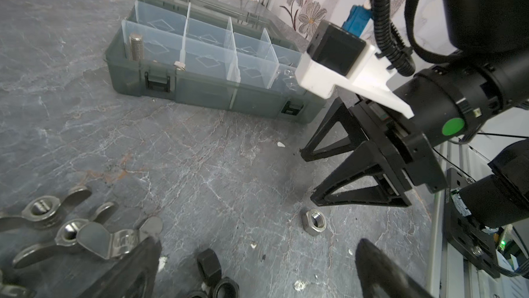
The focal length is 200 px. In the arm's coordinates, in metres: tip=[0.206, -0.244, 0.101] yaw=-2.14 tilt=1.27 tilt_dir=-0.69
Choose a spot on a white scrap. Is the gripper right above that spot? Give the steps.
White scrap: pixel (300, 284)
Going straight down, the gripper lands at: (220, 279)
Offset right in the picture ≈ 0.077 m
Offset up in the picture ≈ 0.003 m
Picture right, in the arm's axes = (cos(yaw), sin(yaw)) = (cos(-2.14), sin(-2.14)) = (-0.539, -0.842)
Picture up, in the arm's axes = (-sin(yaw), cos(yaw)) = (0.842, -0.539)
Move = offset right * picture right + offset up * picture up = 0.077 * (-0.539, -0.842) + 0.003 * (0.842, -0.539) = (-0.039, -0.066) m
Target = tip + move = (0.206, -0.244) + (-0.039, -0.066) = (0.167, -0.310) m
Length of the move = sqrt((-0.039)^2 + (-0.066)^2) = 0.077 m
Lined up (within 0.02 m)? 0.077 >= 0.02, so no
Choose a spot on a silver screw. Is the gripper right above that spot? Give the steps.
Silver screw: pixel (136, 38)
Going straight down, the gripper lands at: (220, 279)
Offset right in the picture ≈ -0.137 m
Offset up in the picture ≈ 0.210 m
Picture right, in the arm's axes = (cos(yaw), sin(yaw)) = (cos(-2.14), sin(-2.14)) = (-0.539, -0.842)
Picture up, in the arm's axes = (-sin(yaw), cos(yaw)) = (0.842, -0.539)
Move = offset right * picture right + offset up * picture up = -0.137 * (-0.539, -0.842) + 0.210 * (0.842, -0.539) = (0.251, 0.002) m
Target = tip + move = (0.206, -0.244) + (0.251, 0.002) = (0.457, -0.242) m
Length of the move = sqrt(0.251^2 + 0.002^2) = 0.251 m
Lined up (within 0.02 m)? 0.251 >= 0.02, so no
